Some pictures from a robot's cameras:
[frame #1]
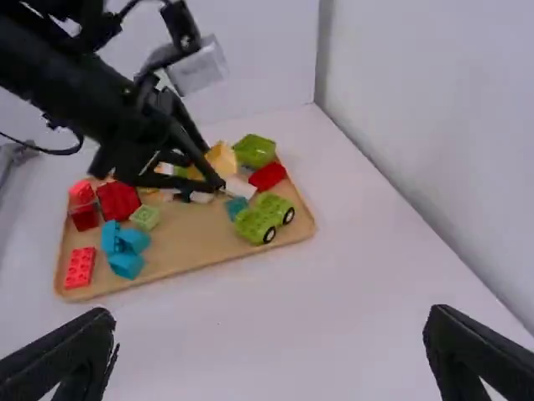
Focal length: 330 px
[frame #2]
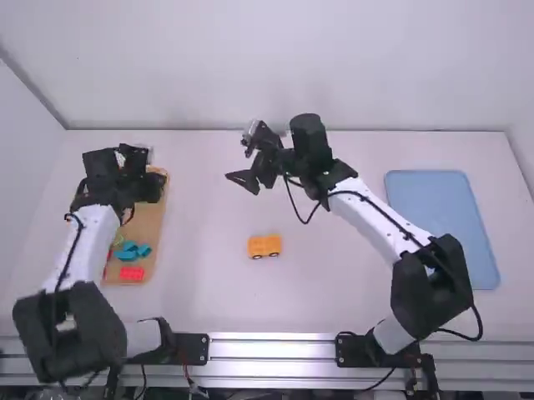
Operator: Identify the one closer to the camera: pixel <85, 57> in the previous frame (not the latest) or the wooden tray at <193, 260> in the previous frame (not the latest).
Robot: pixel <85, 57> in the previous frame (not the latest)
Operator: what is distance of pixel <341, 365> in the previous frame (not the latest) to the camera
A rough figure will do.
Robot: around 36 cm
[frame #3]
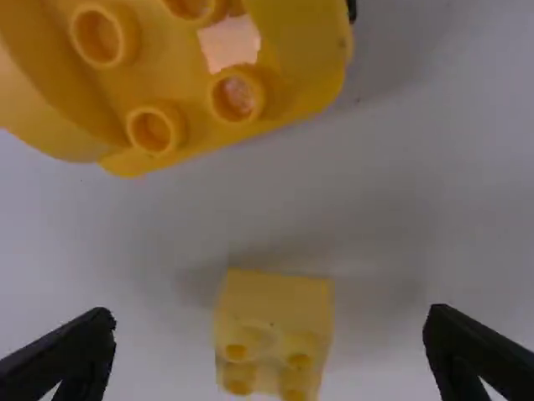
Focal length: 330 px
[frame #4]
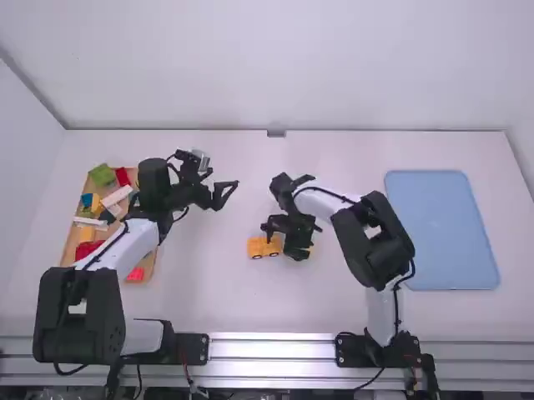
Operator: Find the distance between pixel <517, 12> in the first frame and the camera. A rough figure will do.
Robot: around 35 cm
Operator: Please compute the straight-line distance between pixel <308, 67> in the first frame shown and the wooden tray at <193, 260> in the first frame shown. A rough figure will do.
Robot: around 53 cm
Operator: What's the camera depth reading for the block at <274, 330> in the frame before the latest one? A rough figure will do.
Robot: around 8 cm
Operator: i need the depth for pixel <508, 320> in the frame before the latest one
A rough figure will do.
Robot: around 10 cm
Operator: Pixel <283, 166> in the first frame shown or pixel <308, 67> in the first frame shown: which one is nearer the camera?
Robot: pixel <283, 166> in the first frame shown
